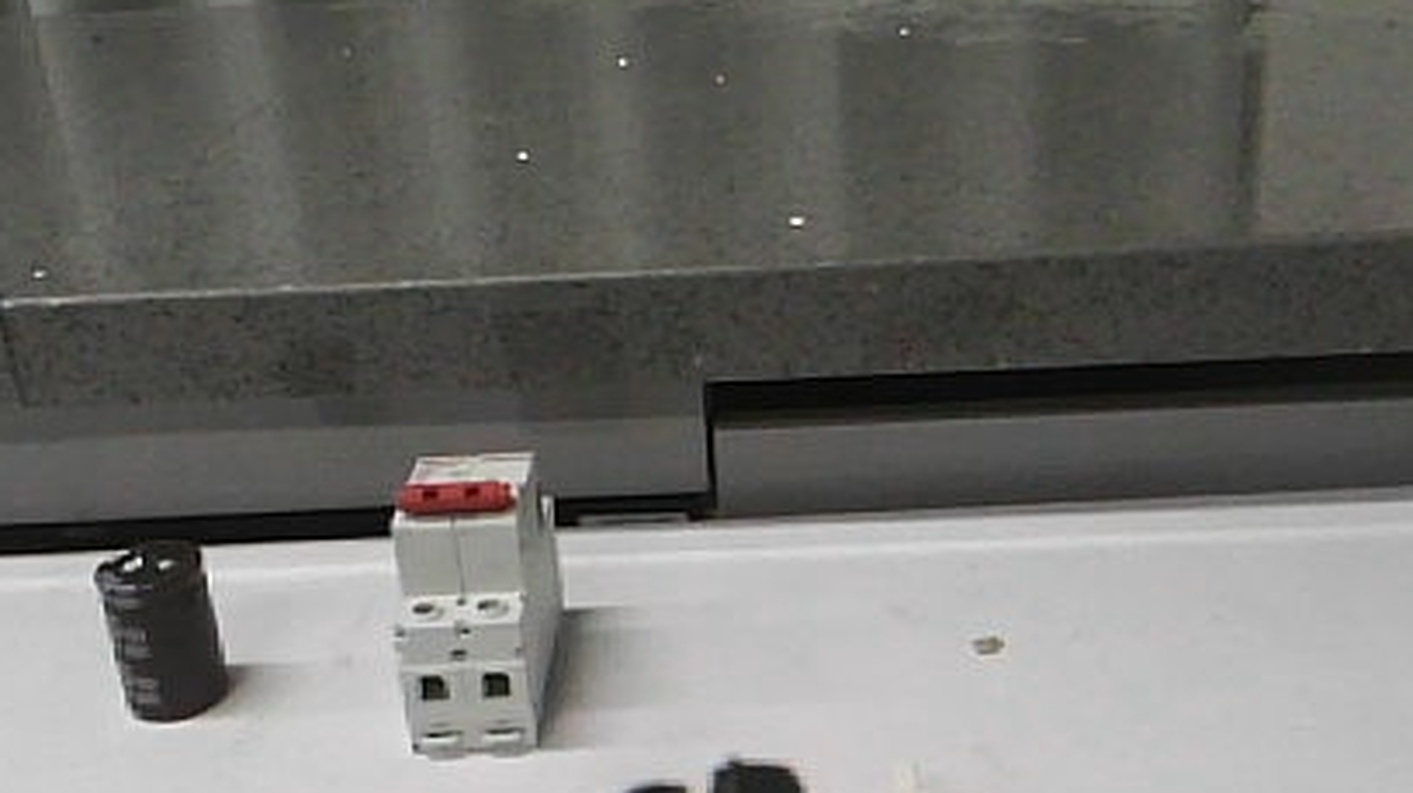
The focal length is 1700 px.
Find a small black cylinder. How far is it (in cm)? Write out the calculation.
Position in the image: (157, 600)
Edges: (142, 544), (186, 719)
Size in the image = sqrt((186 - 142)**2 + (719 - 544)**2) = 180 px
True size ~ 5.3 cm
Depth = focal length * true size / size in the image = 1700 * 5.3 / 180 = 50.1 cm
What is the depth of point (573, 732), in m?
0.484
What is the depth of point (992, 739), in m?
0.468
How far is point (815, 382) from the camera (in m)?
0.596
